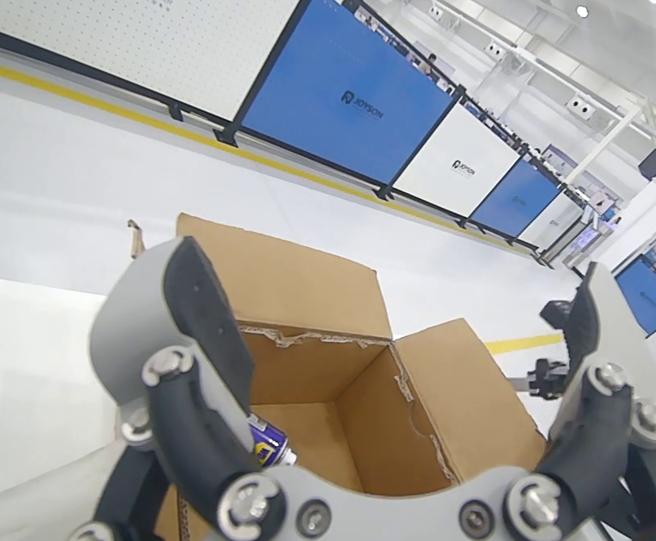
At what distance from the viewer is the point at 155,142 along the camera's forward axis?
2.042m

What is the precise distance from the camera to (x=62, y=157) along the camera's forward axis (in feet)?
5.273

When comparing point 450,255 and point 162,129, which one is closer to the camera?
point 162,129

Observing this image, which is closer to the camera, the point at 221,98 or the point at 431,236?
the point at 221,98

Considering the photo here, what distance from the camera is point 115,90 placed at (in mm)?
2165

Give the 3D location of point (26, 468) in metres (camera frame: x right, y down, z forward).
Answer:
(-0.275, 0.181, 0.397)

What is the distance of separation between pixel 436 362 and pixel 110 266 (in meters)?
1.212

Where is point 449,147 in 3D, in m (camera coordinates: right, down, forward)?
(1.090, -1.110, 3.321)

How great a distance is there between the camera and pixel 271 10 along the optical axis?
2.019m

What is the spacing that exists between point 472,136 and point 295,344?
338.6 centimetres

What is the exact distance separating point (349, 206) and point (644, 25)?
8057 mm

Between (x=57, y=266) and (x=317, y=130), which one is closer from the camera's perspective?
(x=57, y=266)

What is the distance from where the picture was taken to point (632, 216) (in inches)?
224.19

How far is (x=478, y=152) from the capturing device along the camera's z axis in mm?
3523

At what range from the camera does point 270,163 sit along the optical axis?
8.680 ft

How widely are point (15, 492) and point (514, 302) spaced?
384.3 centimetres

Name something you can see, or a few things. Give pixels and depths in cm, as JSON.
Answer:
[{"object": "box", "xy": [322, 271], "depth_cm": 55.1}]

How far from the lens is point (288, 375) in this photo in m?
0.539
